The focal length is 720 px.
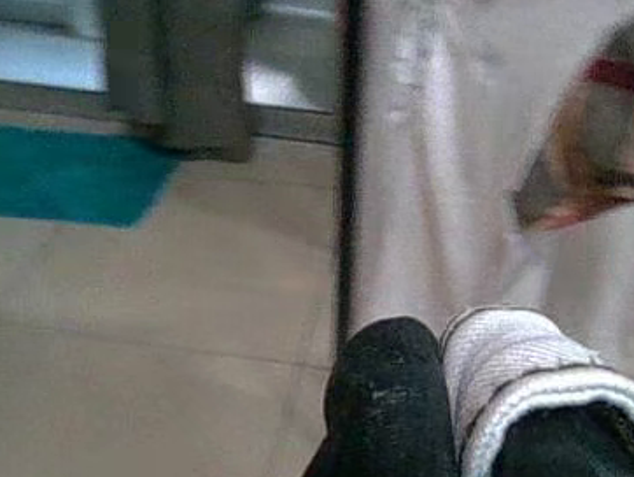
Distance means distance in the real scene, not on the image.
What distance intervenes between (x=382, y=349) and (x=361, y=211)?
643mm

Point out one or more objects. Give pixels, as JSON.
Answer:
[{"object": "grey curtain", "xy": [172, 13]}]

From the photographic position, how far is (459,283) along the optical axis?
67.8 cm

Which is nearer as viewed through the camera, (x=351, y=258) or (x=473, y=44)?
(x=473, y=44)

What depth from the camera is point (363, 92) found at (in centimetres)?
64.3

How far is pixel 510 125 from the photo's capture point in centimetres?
56.1

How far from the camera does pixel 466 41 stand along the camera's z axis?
57.6 cm

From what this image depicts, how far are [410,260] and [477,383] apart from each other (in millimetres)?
648

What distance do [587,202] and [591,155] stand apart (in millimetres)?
36

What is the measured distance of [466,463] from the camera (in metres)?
0.065

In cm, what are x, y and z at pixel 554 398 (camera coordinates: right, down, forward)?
(2.3, 1.5, 6.6)

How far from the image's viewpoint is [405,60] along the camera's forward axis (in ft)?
2.073

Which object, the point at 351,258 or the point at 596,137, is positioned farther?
the point at 351,258

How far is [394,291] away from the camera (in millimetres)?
749

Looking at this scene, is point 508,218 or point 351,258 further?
point 351,258

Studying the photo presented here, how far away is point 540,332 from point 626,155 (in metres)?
0.443

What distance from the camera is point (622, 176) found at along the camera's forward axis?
1.587ft

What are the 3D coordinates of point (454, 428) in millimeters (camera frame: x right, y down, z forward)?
(14, 20, 73)
